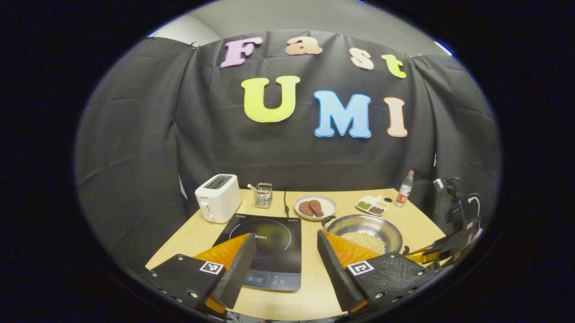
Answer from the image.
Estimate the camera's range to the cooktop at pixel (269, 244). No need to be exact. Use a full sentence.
The range from the camera to the cooktop at pixel (269, 244) is 40 cm.
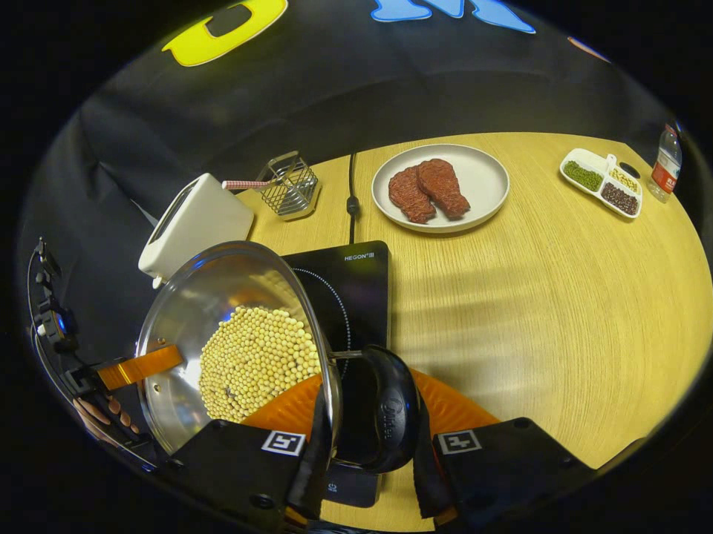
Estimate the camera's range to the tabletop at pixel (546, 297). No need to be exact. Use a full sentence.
The range from the camera to the tabletop at pixel (546, 297) is 20 cm.
